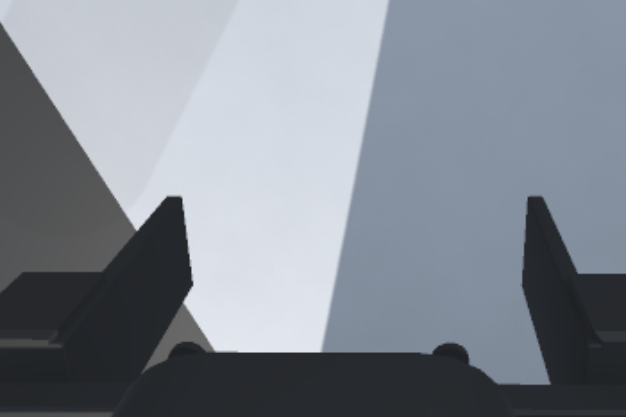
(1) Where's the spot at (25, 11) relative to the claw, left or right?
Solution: Left!
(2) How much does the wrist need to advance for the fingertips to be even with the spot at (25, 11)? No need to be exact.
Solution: 6 in ahead.
